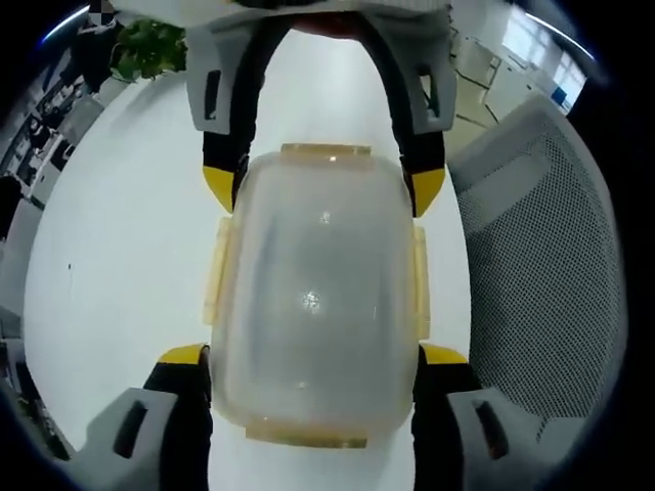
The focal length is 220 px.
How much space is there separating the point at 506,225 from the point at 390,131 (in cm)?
18.7

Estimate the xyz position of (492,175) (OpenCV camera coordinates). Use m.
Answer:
(0.201, -0.085, 0.187)

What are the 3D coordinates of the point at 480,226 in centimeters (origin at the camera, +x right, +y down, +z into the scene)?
(18.3, -2.4, 20.2)

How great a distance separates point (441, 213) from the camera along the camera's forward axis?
0.675 ft

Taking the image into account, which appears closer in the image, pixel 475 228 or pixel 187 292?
pixel 187 292

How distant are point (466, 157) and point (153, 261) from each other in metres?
0.393

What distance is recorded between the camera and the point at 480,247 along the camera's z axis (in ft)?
0.654

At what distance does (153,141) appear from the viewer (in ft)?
0.868

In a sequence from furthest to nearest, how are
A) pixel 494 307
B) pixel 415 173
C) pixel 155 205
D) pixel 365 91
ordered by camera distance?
pixel 365 91, pixel 155 205, pixel 494 307, pixel 415 173

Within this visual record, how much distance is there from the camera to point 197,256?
189 mm

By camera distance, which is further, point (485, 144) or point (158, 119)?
point (158, 119)

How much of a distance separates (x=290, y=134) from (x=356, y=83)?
186mm

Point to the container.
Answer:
[315,307]

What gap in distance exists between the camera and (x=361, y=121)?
256 millimetres

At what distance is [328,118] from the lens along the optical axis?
10.13 inches

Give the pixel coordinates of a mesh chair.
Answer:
(543, 256)

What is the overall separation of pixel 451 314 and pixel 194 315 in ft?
0.780

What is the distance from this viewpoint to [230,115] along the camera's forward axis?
0.262 ft

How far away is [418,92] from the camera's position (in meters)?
0.069
